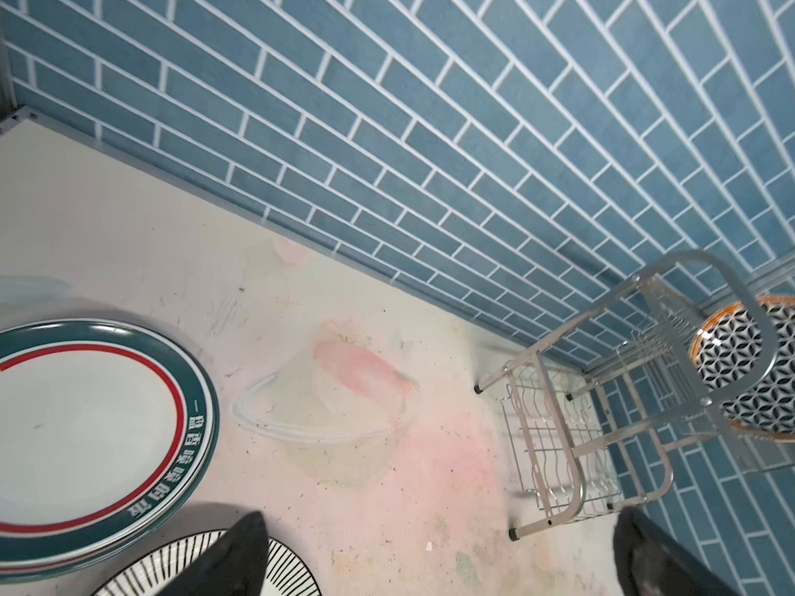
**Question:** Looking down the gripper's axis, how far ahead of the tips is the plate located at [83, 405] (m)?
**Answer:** About 0.167 meters along the axis.

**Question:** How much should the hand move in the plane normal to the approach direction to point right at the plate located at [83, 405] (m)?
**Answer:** You'd move 0.297 meters left and 0.107 meters down.

